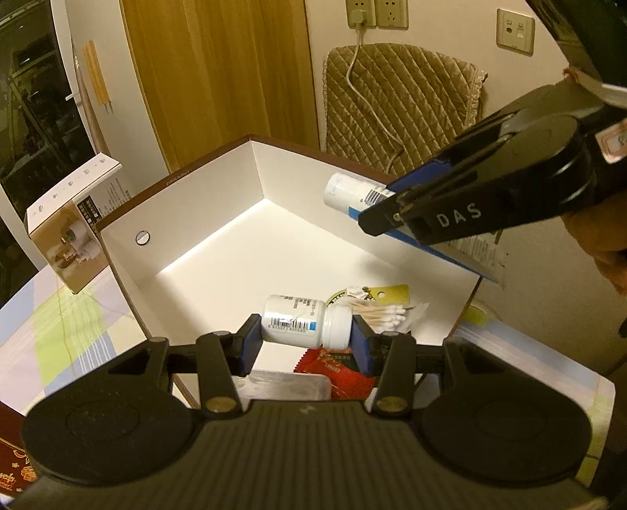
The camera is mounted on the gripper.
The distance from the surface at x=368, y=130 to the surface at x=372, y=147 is 5 cm.
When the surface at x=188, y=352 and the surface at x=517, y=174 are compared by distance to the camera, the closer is the surface at x=517, y=174.
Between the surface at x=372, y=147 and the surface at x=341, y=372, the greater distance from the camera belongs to the surface at x=372, y=147.
